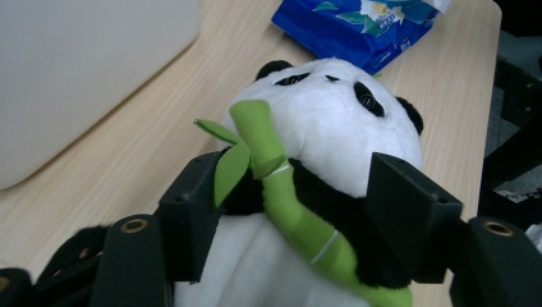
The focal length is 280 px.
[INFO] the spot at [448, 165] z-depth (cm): 27.3
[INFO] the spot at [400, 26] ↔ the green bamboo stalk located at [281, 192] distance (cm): 23.6
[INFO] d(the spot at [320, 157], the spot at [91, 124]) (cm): 20.2
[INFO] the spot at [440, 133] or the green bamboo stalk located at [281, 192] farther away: spot at [440, 133]
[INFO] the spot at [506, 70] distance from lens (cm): 125.5
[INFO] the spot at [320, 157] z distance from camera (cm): 14.1
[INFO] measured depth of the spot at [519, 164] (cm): 44.1
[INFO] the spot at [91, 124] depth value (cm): 23.4
